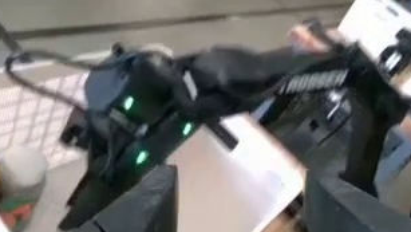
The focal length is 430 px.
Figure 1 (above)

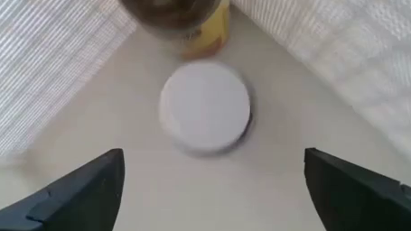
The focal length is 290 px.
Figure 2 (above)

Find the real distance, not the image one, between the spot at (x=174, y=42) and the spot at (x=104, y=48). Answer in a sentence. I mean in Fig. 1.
The distance is about 0.68 meters.
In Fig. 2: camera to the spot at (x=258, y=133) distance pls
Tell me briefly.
0.26 meters from the camera.
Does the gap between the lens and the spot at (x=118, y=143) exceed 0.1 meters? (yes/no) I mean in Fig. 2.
Yes.
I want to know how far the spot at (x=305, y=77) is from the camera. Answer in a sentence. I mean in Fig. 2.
It's roughly 0.26 meters from the lens.
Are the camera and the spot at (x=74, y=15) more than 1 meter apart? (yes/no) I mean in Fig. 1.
Yes.
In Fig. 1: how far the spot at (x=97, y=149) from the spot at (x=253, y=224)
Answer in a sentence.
The distance is about 0.27 meters.
